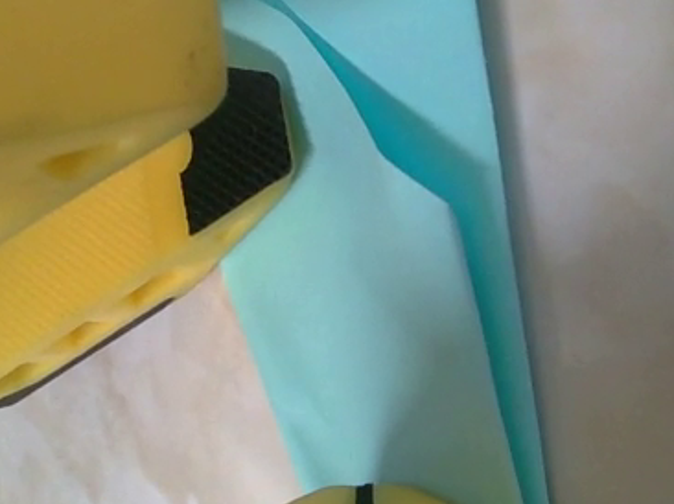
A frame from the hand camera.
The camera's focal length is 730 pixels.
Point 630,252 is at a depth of 7 cm.
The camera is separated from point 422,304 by 8 cm.
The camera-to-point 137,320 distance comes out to 12 cm.
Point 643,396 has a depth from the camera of 7 cm.
